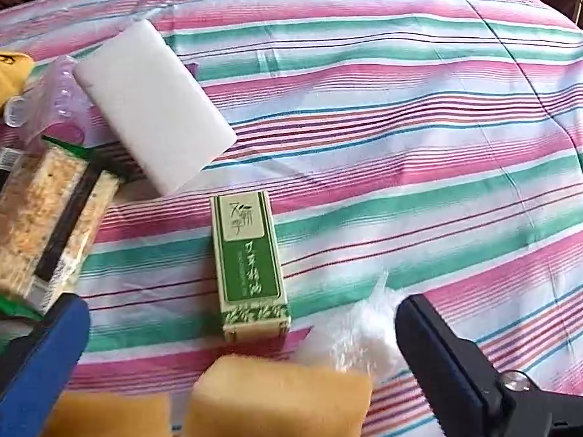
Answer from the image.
Ranking the objects by how close they appear to the image's bottom edge, closest first, does the white plastic wad rank above the white foam block at (157, 108)?
Answer: yes
Would a line sliding down from the top of the photo reach the white foam block at (157, 108) before the white plastic wad?
Answer: yes
Does dragging the white foam block at (157, 108) leftward take it away from the middle of the image?
Answer: yes
Leave the leftmost of the two items and take the other. Which one gets taken, the white plastic wad or the white foam block at (157, 108)?
Answer: the white plastic wad
